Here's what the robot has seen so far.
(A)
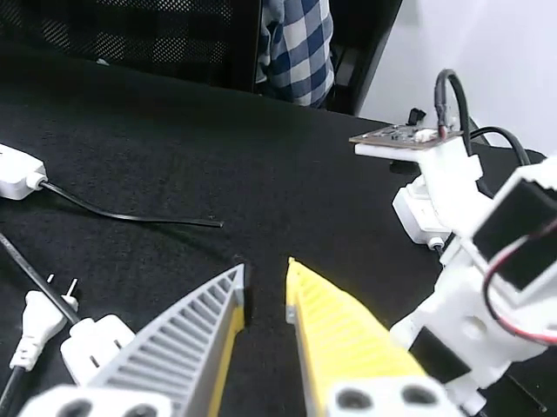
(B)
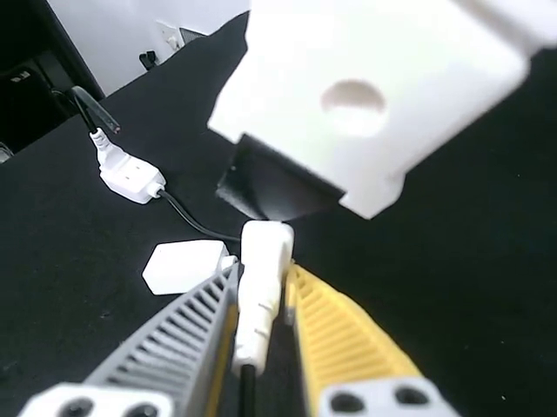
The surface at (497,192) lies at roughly 288 millimeters from the camera.
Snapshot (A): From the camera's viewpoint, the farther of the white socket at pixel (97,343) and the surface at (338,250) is the surface at (338,250).
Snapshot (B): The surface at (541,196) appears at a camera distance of 277 millimeters.
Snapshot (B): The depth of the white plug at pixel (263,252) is 122 millimeters.
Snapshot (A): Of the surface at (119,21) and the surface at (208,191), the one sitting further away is the surface at (119,21).
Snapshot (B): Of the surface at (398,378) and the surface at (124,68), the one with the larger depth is the surface at (124,68).
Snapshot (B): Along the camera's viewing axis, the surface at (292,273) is 122 millimeters out.
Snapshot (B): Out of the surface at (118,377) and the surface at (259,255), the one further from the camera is the surface at (259,255).
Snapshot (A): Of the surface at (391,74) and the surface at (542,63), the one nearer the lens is the surface at (542,63).
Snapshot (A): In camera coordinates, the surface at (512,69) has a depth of 1159 millimeters.
